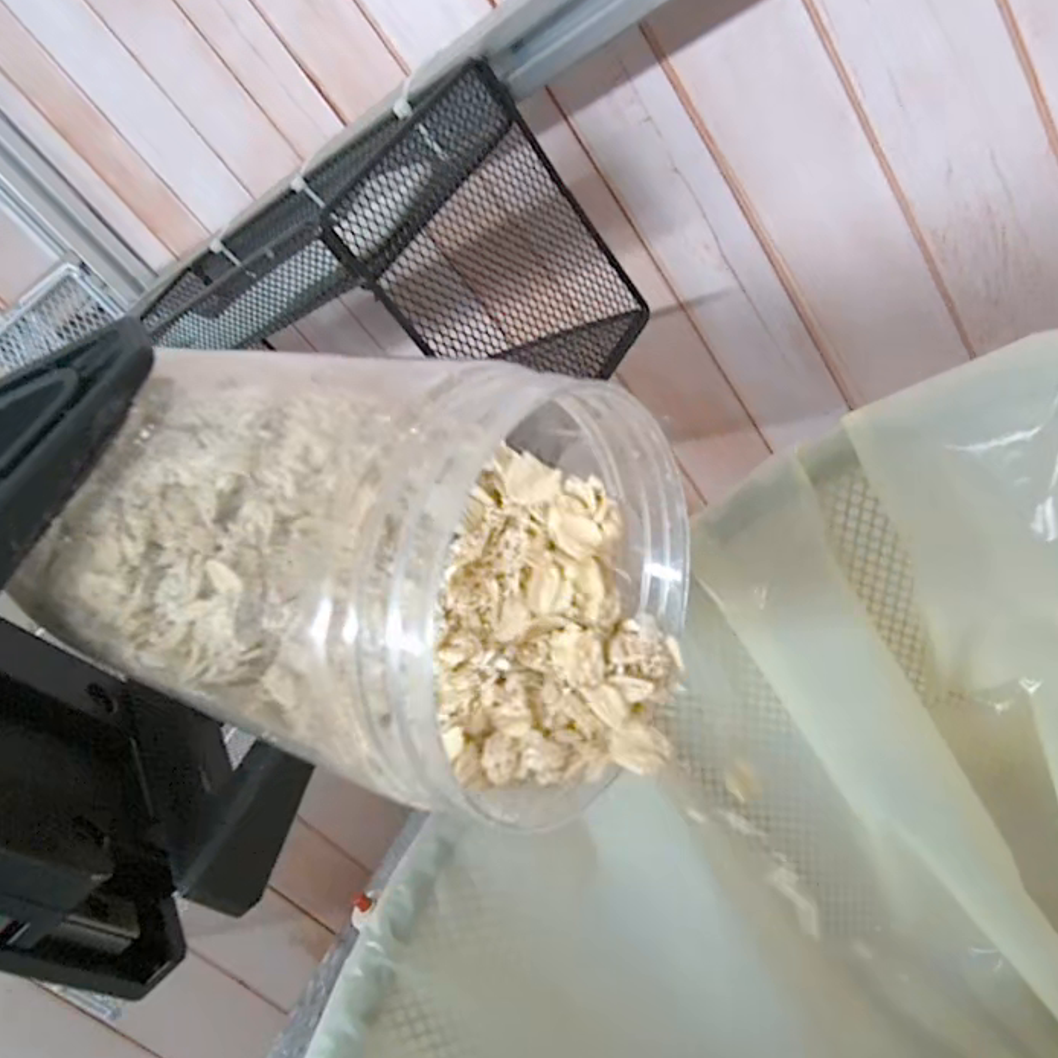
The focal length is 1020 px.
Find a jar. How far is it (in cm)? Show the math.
Location: (243, 563)
Edge pixels: (281, 746), (462, 359)
Apparent size = √((462 − 281)² + (746 − 359)²) = 427 px
Actual size ≈ 6.0 cm
Distance = focal length × actual size / apparent size = 1020 × 6.0 / 427 = 14.3 cm
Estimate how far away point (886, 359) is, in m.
0.507
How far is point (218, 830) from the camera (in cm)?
20.6
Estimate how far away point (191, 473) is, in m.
0.153
